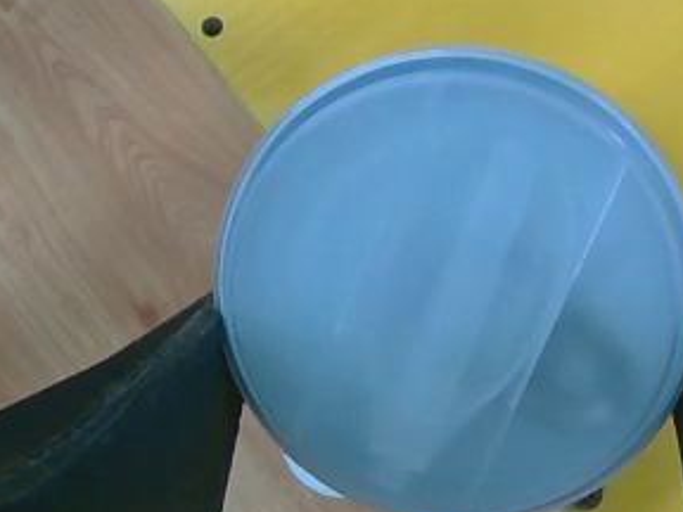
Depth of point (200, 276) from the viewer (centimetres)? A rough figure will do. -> Roughly 58 cm from the viewpoint.
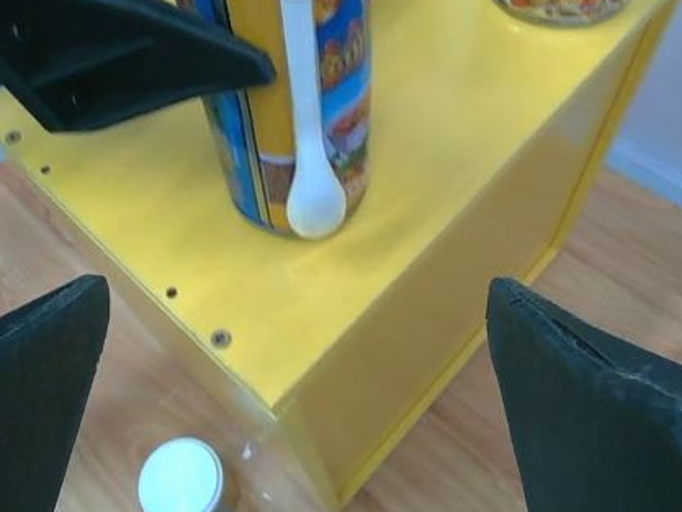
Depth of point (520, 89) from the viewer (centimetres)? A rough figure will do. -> Roughly 32 cm from the viewpoint.
